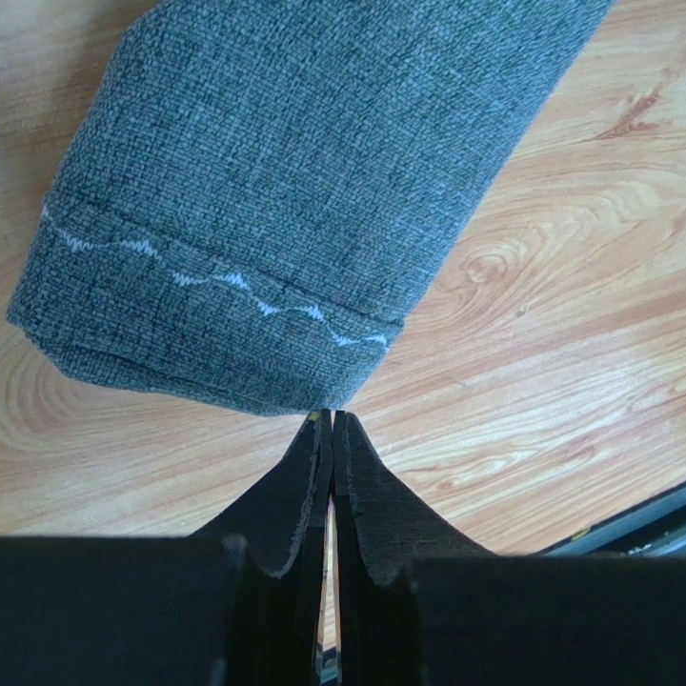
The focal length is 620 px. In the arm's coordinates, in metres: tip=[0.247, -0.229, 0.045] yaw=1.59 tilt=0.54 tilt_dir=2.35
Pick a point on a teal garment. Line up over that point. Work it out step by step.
Teal garment: pixel (303, 127)
Where the gripper would land: (279, 352)
Gap right in the image ≈ -0.001 m
Gap up in the image ≈ 0.067 m
Image right, in the arm's axes = (cos(yaw), sin(yaw)) = (cos(1.59), sin(1.59)) = (-0.019, 1.000)
Image up, in the arm's axes = (-sin(yaw), cos(yaw)) = (-1.000, -0.019)
Move = gap right × image right + gap up × image up = -0.001 × (-0.019, 1.000) + 0.067 × (-1.000, -0.019) = (-0.067, -0.002) m
Target = tip + move = (0.247, -0.229) + (-0.067, -0.002) = (0.180, -0.231) m
Length of the move = √((-0.067)² + (-0.002)²) = 0.067 m
Lined up before the move (within 0.02 m)? 0.067 ≥ 0.02, so no
